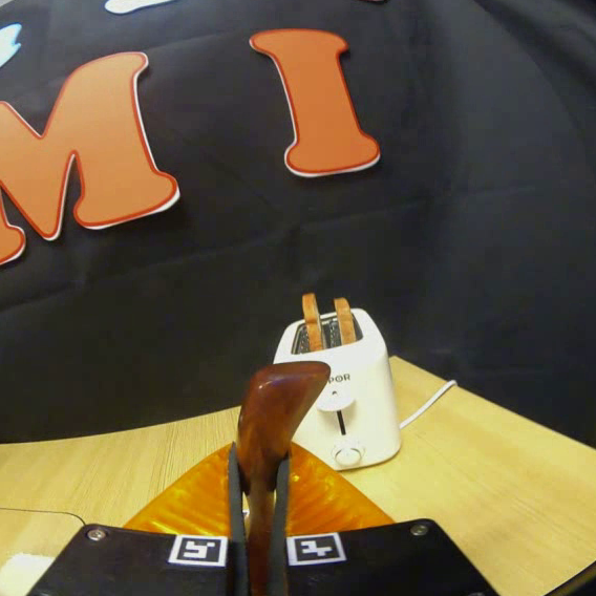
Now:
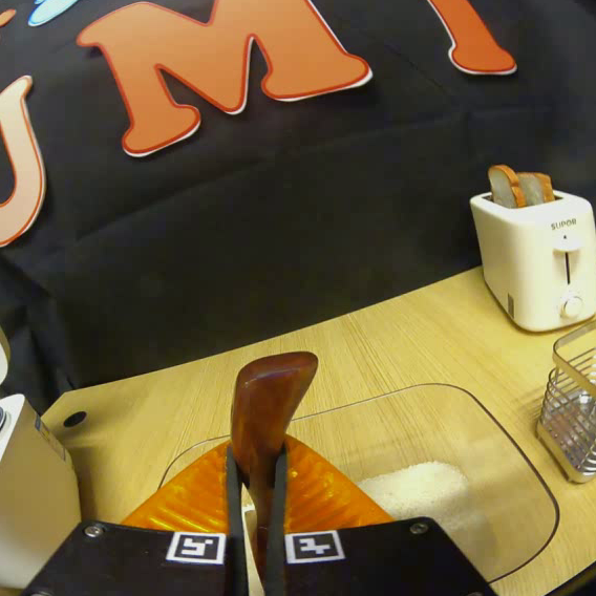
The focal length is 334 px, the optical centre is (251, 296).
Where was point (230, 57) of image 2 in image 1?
[52, 177]
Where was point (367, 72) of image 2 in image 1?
[174, 193]
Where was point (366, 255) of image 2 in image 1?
[173, 374]
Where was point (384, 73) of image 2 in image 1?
[197, 191]
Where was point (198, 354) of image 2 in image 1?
[41, 438]
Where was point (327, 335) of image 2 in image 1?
[150, 441]
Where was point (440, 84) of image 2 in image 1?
[264, 196]
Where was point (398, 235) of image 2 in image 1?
[205, 357]
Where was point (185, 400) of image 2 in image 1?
[23, 476]
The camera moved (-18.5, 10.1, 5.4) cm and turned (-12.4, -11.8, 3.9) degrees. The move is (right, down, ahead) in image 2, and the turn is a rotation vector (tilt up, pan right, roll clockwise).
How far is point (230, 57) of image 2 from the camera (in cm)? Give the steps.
Same point in image 1: (52, 177)
Lens distortion: too large to triangulate
Estimated depth: about 32.8 cm
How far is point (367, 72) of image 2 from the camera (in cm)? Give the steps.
Same point in image 1: (174, 193)
Lens distortion: too large to triangulate
Estimated depth: about 33.5 cm
